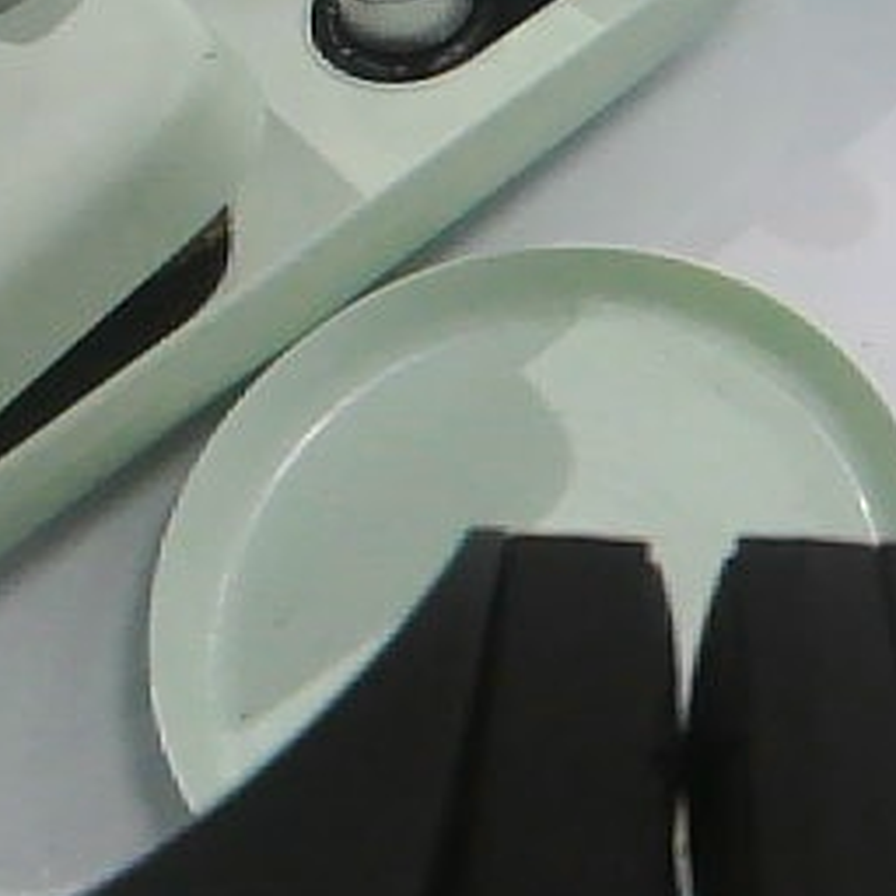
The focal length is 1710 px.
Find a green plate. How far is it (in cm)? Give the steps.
Position in the image: (414, 474)
Opposite edges: (156, 583), (872, 388)
Apparent span = sqrt((872 - 156)^2 + (583 - 388)^2) = 742 px
True span: about 17.6 cm
Depth = focal length * true span / apparent span = 1710 * 17.6 / 742 = 40.6 cm
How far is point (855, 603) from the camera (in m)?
0.105
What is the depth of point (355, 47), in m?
0.436
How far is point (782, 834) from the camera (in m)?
0.083
